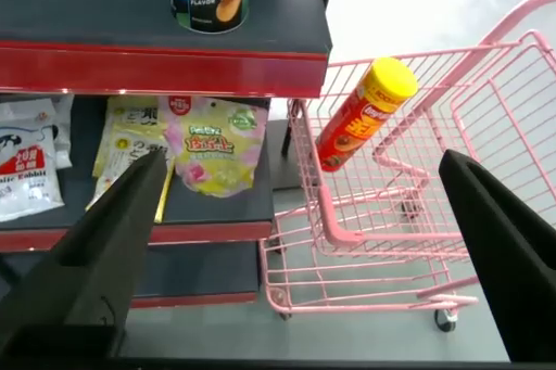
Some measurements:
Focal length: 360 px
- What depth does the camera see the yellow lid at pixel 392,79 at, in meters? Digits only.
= 0.464
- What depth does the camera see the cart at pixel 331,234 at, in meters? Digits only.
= 0.452
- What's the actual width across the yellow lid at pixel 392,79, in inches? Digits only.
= 2.6
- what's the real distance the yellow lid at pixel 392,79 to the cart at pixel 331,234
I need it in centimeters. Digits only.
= 21.6
